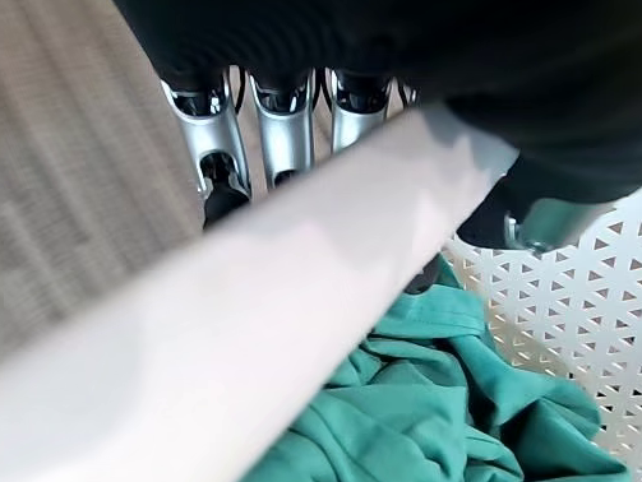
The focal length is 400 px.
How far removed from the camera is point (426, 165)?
77 mm

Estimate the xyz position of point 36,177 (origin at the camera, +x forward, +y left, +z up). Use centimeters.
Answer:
(62.2, 42.4, 9.2)

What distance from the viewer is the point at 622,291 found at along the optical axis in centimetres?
19.5

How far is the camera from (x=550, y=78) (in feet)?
0.176

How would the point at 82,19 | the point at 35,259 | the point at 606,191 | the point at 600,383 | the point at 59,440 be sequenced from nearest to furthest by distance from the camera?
the point at 59,440
the point at 606,191
the point at 600,383
the point at 35,259
the point at 82,19

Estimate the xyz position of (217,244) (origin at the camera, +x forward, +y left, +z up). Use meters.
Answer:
(0.060, 0.016, -0.001)

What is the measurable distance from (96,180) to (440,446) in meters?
0.699

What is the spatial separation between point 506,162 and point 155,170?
75.8 centimetres

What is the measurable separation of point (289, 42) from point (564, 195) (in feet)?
0.200

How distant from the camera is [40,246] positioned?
588mm

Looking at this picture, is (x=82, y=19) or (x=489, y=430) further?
(x=82, y=19)

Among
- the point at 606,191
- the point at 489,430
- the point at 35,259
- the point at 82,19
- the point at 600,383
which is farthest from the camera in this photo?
the point at 82,19

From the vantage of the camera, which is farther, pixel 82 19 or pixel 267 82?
pixel 82 19

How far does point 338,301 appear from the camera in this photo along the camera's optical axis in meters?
0.065

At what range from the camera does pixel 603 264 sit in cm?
19.6

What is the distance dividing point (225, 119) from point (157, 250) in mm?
635

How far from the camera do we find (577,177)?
74mm

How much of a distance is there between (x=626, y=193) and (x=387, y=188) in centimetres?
4.6

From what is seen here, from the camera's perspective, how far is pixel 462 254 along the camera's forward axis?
24.5cm

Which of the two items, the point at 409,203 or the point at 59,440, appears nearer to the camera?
the point at 59,440

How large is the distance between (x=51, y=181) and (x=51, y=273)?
147 millimetres

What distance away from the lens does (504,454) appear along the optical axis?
0.159 metres

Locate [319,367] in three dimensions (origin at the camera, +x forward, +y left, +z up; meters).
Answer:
(0.064, 0.000, -0.021)
